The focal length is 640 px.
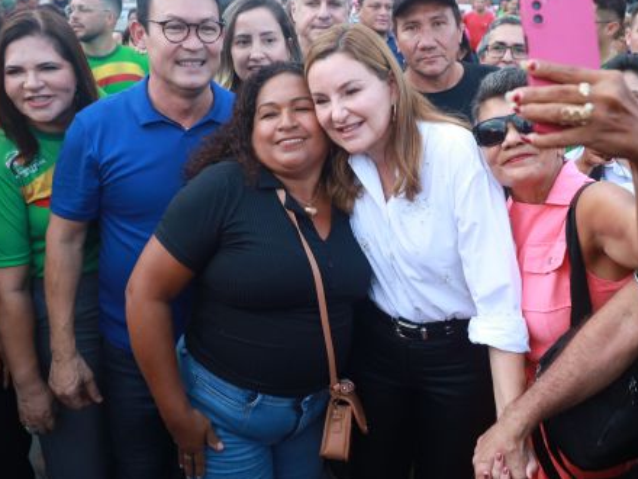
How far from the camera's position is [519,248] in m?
2.08

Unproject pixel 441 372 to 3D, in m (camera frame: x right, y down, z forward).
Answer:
(0.42, 0.45, 2.18)

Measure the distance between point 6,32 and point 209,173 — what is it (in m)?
1.26

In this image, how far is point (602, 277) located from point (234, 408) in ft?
4.01

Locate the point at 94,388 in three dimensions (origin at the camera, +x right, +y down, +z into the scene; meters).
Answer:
(-0.85, 0.56, 2.52)

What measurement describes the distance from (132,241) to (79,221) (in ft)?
0.65

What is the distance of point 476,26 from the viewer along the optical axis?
9791mm

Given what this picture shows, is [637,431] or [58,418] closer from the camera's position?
[637,431]

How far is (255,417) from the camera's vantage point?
213 cm

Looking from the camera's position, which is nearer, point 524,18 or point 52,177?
point 524,18

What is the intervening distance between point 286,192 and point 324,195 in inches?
6.5

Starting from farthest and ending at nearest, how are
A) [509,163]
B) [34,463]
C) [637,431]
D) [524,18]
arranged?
[34,463] > [509,163] > [637,431] > [524,18]

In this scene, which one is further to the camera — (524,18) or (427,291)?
(427,291)

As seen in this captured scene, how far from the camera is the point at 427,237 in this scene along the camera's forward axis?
79.2 inches

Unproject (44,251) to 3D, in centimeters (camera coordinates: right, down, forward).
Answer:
(-106, 4, 253)

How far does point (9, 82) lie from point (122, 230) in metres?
0.76

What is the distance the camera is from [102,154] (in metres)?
2.32

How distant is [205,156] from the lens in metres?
2.17

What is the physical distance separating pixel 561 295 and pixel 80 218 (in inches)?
66.2

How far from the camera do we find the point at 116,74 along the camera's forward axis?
4491 mm

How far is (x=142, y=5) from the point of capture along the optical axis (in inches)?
101

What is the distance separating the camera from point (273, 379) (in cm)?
209

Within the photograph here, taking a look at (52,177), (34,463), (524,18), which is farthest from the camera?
(34,463)
